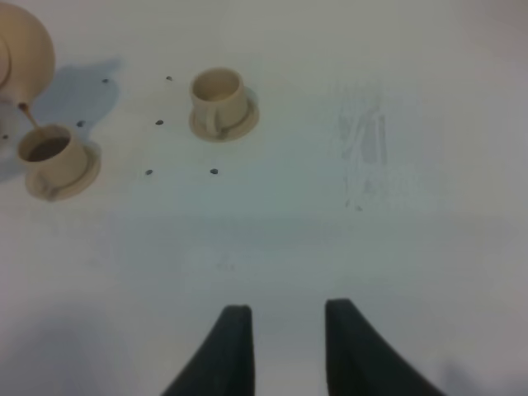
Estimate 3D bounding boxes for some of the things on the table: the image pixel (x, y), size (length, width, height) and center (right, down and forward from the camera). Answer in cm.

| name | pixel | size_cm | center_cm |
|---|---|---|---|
| beige saucer | [33, 186] | [7.2, 3.8, 3.1] | [-18.4, -2.7, 46.9] |

